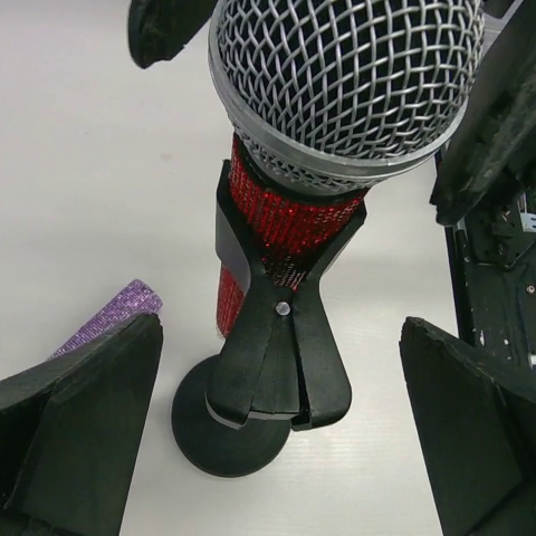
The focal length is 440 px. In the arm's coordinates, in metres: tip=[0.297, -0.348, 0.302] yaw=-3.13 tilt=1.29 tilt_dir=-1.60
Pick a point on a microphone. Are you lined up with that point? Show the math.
Microphone: pixel (310, 156)
Where the gripper would land if it went straight down: (279, 323)
Gap right in the image ≈ -0.004 m
Gap up in the image ≈ 0.007 m
Image right, in the arm's axes = (cos(yaw), sin(yaw)) = (cos(-3.13), sin(-3.13)) = (-1.000, -0.012)
Image up, in the arm's axes = (-sin(yaw), cos(yaw)) = (0.012, -1.000)
Move = gap right * image right + gap up * image up = -0.004 * (-1.000, -0.012) + 0.007 * (0.012, -1.000) = (0.004, -0.007) m
Goal = tip + move = (0.297, -0.348) + (0.004, -0.007) = (0.301, -0.355) m
Distance to move = sqrt(0.004^2 + (-0.007)^2) = 0.008 m
Lined up (within 0.02 m)? 0.008 < 0.02, so yes
